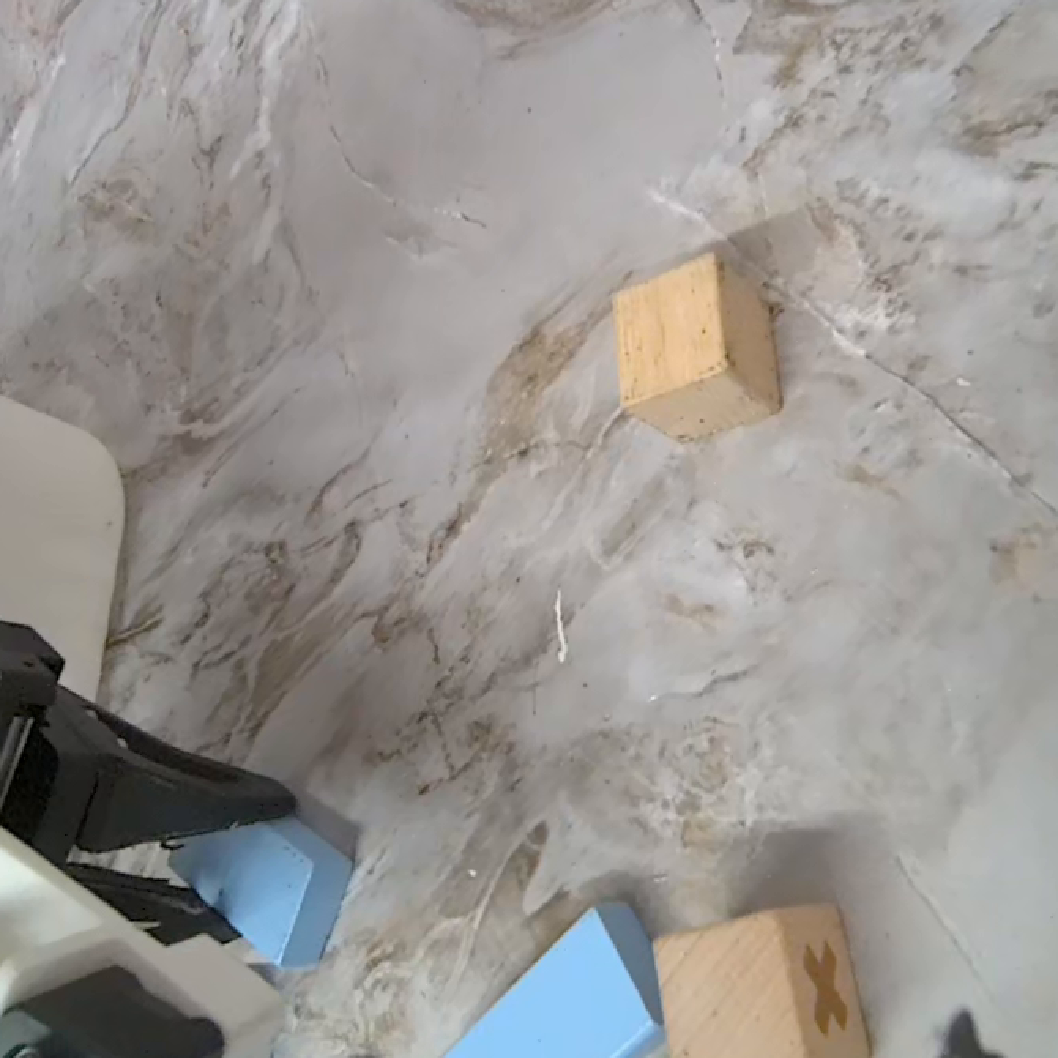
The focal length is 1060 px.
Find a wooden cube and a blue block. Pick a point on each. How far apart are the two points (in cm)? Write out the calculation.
Wooden cube: pixel (763, 1005), depth ≈ 20.2 cm
Blue block: pixel (574, 1024), depth ≈ 24.0 cm
Gap in the image plane ≈ 4.5 cm
Depth gap = 24.0 - 20.2 = 3.8 cm
Straight-line distance = sqrt(gap in the image plane^2 + depth gap^2) = sqrt(4.5^2 + 3.8^2) = 5.9 cm
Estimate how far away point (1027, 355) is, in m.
0.23
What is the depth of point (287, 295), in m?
0.39
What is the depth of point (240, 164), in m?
0.42
